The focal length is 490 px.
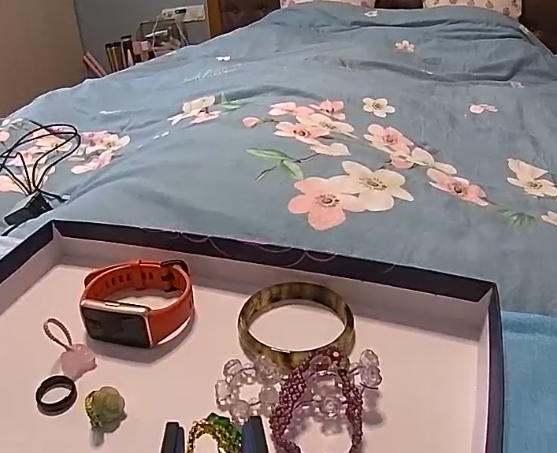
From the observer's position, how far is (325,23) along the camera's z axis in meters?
1.75

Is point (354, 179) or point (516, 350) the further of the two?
point (354, 179)

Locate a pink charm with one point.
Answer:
(70, 356)

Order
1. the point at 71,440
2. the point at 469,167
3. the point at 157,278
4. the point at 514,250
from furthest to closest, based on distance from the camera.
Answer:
the point at 469,167 → the point at 514,250 → the point at 157,278 → the point at 71,440

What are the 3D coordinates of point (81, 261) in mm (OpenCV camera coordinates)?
(-140, 23, 325)

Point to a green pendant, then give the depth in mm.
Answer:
(104, 406), 200 mm

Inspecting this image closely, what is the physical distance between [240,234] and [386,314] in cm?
24.1

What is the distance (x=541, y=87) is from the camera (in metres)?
1.24

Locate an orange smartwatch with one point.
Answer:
(138, 302)

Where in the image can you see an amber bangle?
[297,324]

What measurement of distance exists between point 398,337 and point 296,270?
69 millimetres

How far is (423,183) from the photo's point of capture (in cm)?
56.5

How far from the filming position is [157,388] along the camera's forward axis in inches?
8.76

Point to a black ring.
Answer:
[56, 395]

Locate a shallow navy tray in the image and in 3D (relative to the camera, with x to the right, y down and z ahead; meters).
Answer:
[495,401], at (0.094, 0.069, 0.181)

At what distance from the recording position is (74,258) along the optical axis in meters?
0.33

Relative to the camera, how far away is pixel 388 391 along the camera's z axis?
0.714 feet

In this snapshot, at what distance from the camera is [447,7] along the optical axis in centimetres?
168.8

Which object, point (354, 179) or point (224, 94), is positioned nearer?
point (354, 179)

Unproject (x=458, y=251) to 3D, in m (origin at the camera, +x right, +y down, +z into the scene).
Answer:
(0.171, 0.018, 0.439)

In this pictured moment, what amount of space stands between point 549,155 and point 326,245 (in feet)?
1.88

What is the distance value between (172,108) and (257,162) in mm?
447

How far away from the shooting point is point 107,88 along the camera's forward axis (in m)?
1.20
